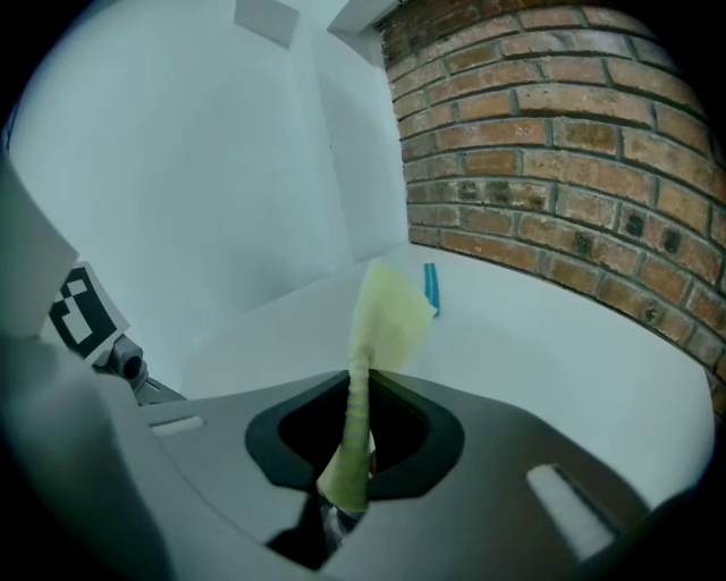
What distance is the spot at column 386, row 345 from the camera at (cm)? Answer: 11.2
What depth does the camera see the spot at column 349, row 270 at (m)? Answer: 0.402
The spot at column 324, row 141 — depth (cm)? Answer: 30.2
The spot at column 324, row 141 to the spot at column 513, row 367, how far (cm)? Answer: 50.1
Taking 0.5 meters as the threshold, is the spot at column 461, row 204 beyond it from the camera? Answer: No.
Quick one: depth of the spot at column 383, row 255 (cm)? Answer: 44.7
